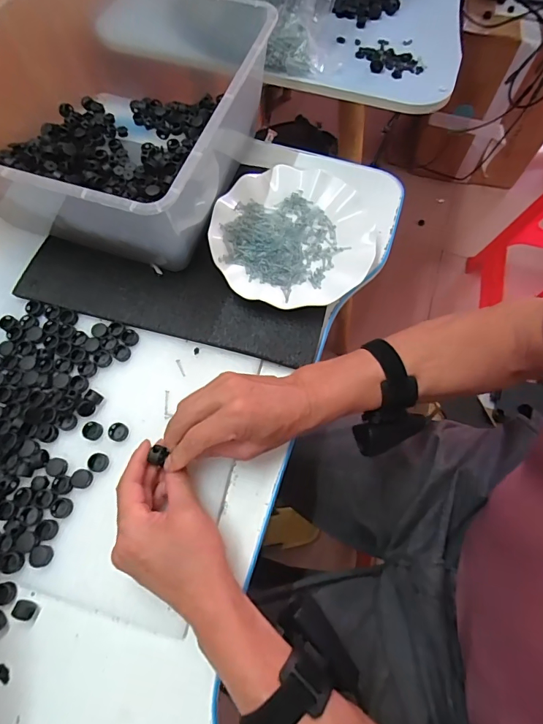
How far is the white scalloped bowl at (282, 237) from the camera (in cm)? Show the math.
Edge pixels: (208, 237), (377, 237)
Real size ~ 19.5 cm
Size in the image = 377 - 208 = 169 px
Focal length ~ 420 px
Depth = focal length * real size / size in the image = 420 * 19.5 / 169 = 48.5 cm
